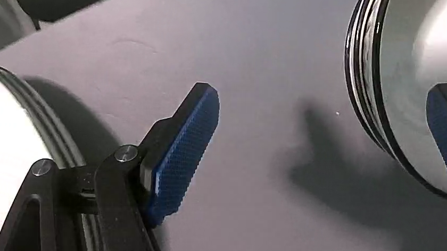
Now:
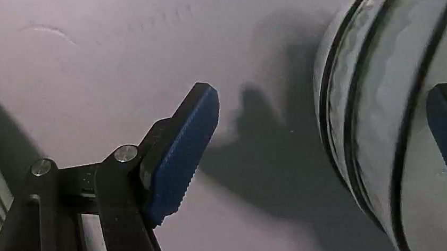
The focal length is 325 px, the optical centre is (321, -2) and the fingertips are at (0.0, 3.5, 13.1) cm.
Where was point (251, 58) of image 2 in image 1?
[303, 60]
